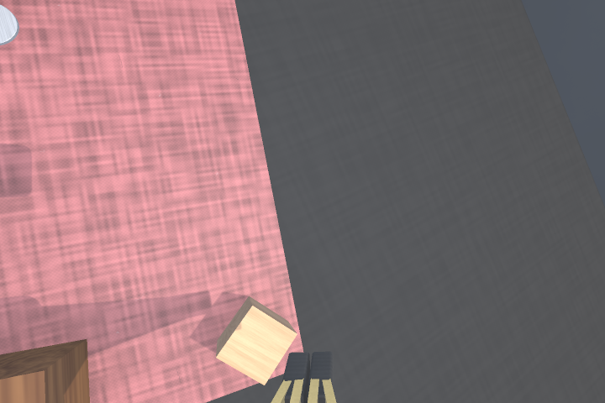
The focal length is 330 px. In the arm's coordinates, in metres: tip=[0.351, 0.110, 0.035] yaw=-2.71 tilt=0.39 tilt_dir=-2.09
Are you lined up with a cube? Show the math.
Cube: pixel (255, 341)
Where the gripper would land: (285, 326)
Error right in the picture ≈ -0.016 m
Error up in the picture ≈ -0.005 m
Picture right, in the arm's axes = (cos(yaw), sin(yaw)) = (cos(-2.71), sin(-2.71)) = (-0.908, -0.418)
Picture up, in the arm's axes = (-sin(yaw), cos(yaw)) = (0.418, -0.908)
Move = error right × picture right + error up × picture up = -0.016 × (-0.908, -0.418) + (-0.005) × (0.418, -0.908) = (0.012, 0.011) m
Target = tip + move = (0.351, 0.110) + (0.012, 0.011) = (0.363, 0.121) m
Length of the move = √(0.012² + 0.011²) = 0.016 m
Lined up (within 0.02 m)? 0.016 < 0.02, so yes
